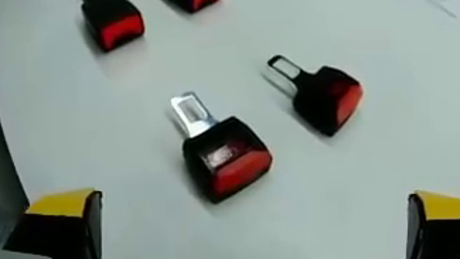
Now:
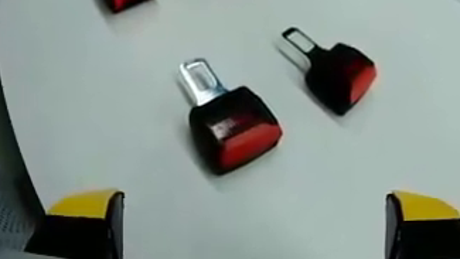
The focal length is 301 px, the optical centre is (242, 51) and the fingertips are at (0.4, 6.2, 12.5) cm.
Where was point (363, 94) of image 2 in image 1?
[350, 113]
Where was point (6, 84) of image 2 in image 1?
[4, 124]
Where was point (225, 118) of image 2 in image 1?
[217, 148]
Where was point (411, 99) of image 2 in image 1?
[399, 113]
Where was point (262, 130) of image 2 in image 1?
[253, 158]
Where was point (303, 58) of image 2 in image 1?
[290, 84]
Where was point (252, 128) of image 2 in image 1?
[243, 155]
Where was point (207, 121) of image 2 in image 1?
[200, 152]
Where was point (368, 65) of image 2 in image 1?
[353, 85]
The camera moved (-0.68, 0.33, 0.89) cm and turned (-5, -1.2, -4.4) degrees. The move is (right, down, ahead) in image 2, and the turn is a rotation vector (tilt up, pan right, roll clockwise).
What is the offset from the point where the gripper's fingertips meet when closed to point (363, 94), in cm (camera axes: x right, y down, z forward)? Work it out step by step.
Same point in image 1: (350, 113)
Lens distortion: too large to triangulate
Depth ≈ 23.1 cm
Right of the camera ≈ 9.8 cm
Down from the camera ≈ 3.5 cm
Offset = (right, down, depth) - fingertips = (9.8, 3.5, 23.1) - (0.4, 6.2, 12.5) = (9.4, -2.7, 10.6) cm
Between the fingers? no
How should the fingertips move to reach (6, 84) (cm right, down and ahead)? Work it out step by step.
Same point in image 1: (4, 124)
Lens distortion: too large to triangulate
Depth ≈ 20.1 cm
Right of the camera ≈ -20.6 cm
Down from the camera ≈ 2.9 cm
Offset = (right, down, depth) - fingertips = (-20.6, 2.9, 20.1) - (0.4, 6.2, 12.5) = (-21.0, -3.3, 7.6) cm
Between the fingers? no
